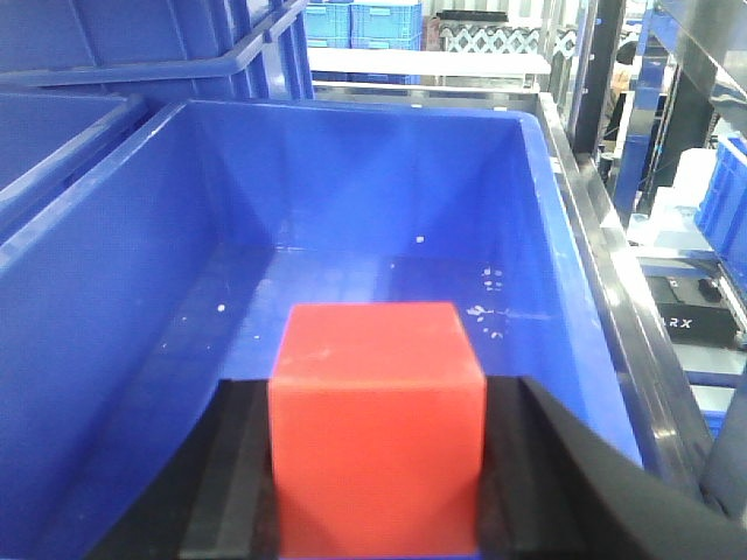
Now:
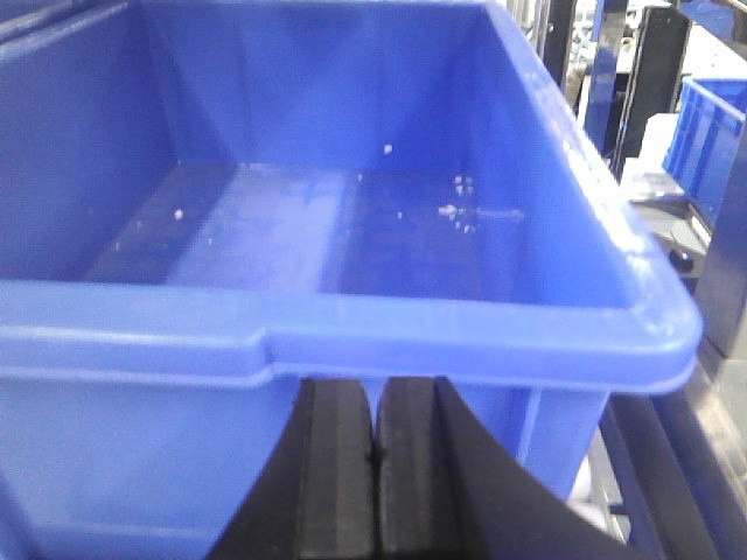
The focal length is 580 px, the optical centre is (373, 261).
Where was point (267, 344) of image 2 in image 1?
out of view
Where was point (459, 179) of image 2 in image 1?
[488, 272]
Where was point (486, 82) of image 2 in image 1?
[518, 207]
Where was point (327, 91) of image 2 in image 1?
[363, 187]
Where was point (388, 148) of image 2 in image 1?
[420, 239]
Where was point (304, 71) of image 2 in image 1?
[342, 169]
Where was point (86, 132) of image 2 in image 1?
[140, 247]
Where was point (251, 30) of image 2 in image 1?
[293, 132]
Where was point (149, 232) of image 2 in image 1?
[194, 329]
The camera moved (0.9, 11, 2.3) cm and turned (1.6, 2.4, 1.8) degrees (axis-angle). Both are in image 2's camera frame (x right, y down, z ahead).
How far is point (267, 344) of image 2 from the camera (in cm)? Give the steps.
Same point in image 1: out of view, so can't triangulate
Estimated depth ~ 15.4 cm
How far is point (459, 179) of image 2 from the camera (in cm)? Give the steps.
Same point in image 1: (488, 272)
Lens distortion: small
Corrected for the turn = (488, 272) rotated by (-1.6, -2.4, -1.8) degrees = (464, 285)
Parallax in y = 285 - 179 = 106 px
Pixels from centre = 285 - 261 = 24 px
Depth = (focal length * move down - pixels from centre * move ahead) / parallax = (580 * 11 - 24 * 2.3) / 106 = (6380 - 55.2) / 106 = 6324.8 / 106 = 59.7 cm
